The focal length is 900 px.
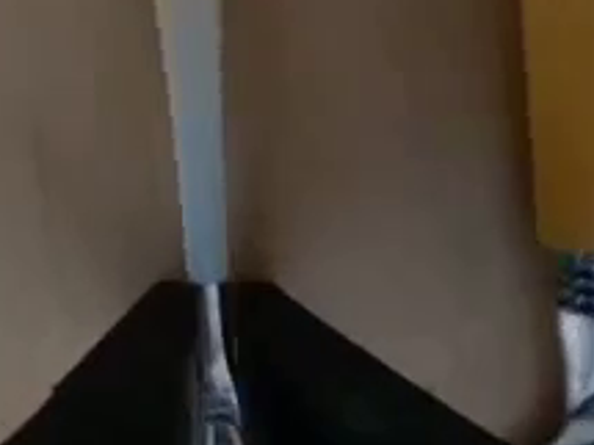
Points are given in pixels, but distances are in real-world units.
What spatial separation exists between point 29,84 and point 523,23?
0.174ft

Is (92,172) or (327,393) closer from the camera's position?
(327,393)

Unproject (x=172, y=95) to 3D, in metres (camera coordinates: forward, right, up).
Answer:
(0.096, -0.014, 0.014)

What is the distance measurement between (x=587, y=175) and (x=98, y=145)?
0.053 meters

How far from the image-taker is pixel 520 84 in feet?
0.338

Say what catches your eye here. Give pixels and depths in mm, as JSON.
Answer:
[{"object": "fork", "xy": [194, 147], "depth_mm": 100}]

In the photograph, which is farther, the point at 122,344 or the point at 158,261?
the point at 158,261

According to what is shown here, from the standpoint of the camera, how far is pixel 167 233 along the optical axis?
107mm

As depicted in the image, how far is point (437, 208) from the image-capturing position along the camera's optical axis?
110 mm

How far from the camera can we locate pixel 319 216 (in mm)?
109

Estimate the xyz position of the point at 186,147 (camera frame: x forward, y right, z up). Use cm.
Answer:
(10.0, -1.3, 0.8)

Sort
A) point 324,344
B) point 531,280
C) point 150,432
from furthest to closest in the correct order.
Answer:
point 531,280, point 324,344, point 150,432

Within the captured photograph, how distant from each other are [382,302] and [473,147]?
0.075ft

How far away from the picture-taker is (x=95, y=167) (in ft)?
0.333

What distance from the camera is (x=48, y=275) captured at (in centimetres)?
10.8

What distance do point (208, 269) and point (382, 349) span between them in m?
0.026

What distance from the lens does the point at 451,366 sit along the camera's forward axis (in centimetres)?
12.2

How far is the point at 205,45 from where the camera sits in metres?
0.094
